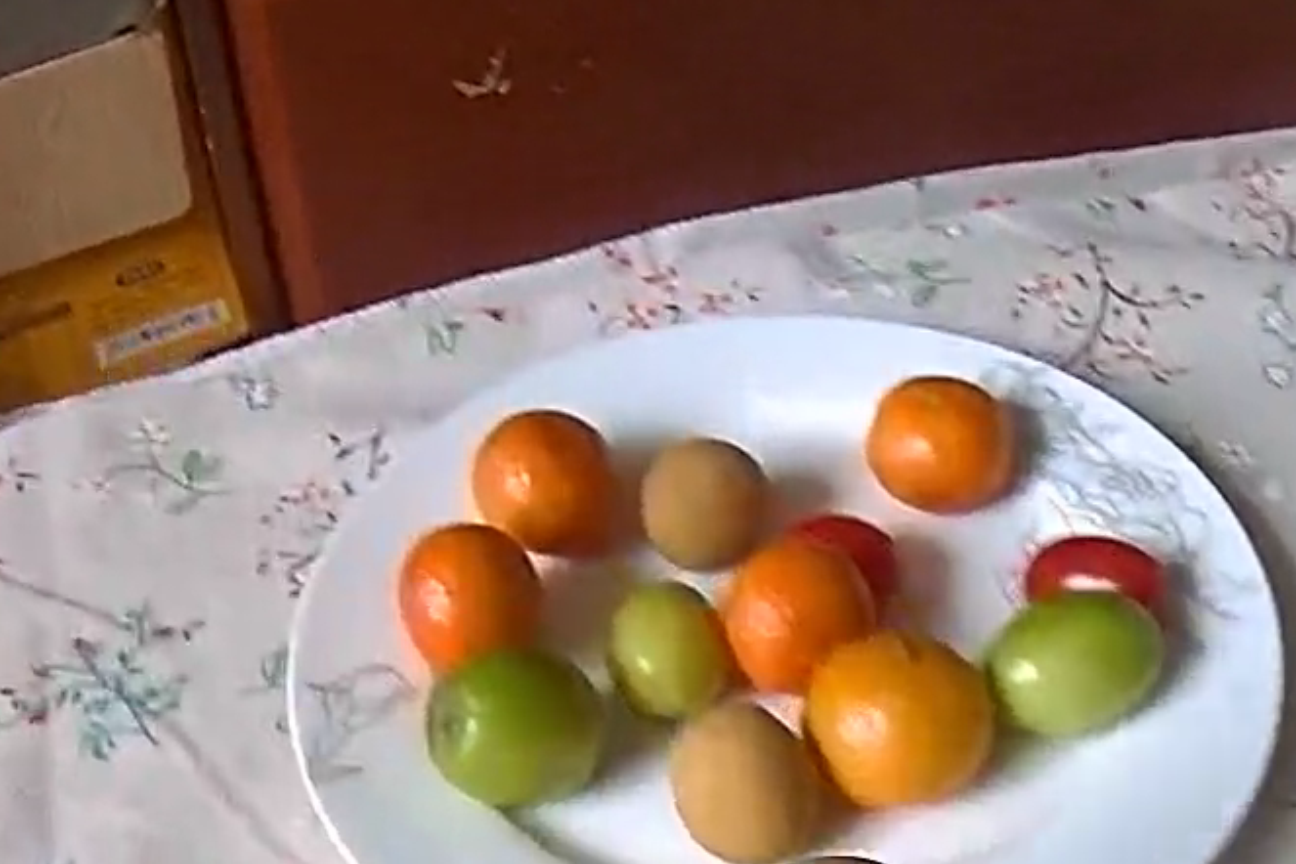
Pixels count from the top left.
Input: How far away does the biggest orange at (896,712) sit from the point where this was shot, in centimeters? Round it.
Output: 26
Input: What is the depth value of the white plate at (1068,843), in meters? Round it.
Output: 0.27
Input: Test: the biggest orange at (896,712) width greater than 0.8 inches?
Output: yes
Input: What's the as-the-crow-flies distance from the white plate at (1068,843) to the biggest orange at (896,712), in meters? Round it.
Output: 0.04
